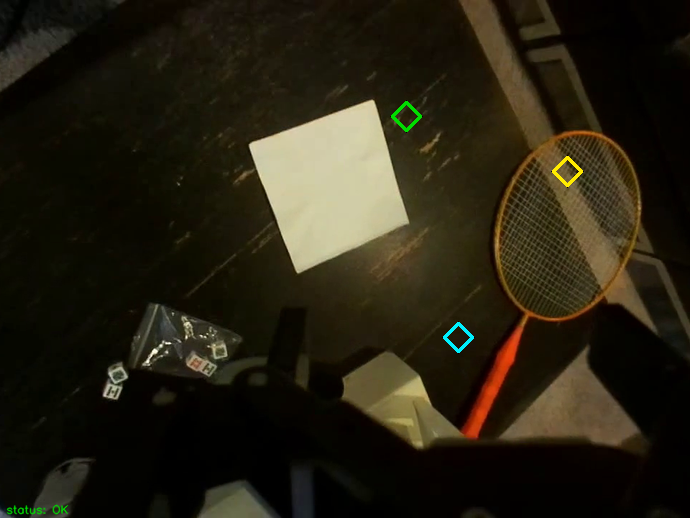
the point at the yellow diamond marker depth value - 78.7 cm.
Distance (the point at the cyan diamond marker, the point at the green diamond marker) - 32.9 cm.
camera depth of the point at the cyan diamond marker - 77.9 cm.
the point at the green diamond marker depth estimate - 68.2 cm.
